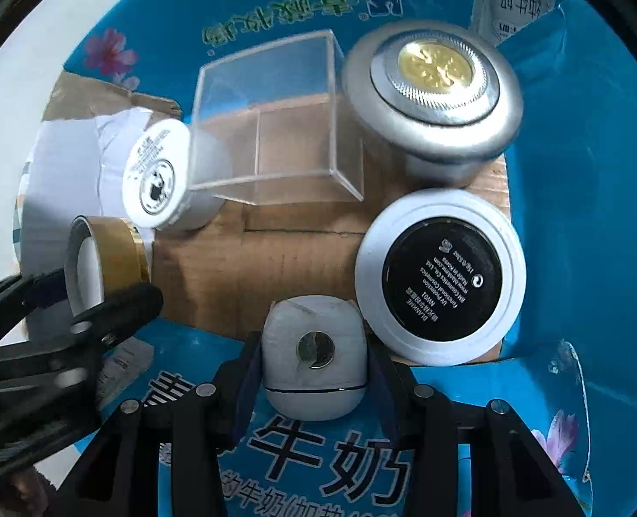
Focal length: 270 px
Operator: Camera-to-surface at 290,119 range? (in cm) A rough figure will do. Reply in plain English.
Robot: That's 13 centimeters.
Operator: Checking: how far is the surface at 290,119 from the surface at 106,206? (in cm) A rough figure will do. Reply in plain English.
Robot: The distance is about 14 centimeters.
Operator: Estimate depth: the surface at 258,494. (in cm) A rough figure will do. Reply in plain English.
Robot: The camera is 7 centimeters from the surface at 258,494.
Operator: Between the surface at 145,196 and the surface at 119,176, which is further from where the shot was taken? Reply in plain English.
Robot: The surface at 119,176 is farther.
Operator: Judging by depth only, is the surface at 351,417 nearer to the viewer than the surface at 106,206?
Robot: Yes.
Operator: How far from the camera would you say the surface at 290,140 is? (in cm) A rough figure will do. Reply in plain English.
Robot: The depth is 13 centimeters.
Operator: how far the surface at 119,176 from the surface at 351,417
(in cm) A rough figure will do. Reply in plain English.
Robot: About 20 centimeters.
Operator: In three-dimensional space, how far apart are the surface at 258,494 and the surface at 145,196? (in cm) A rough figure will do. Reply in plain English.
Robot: ~15 centimeters
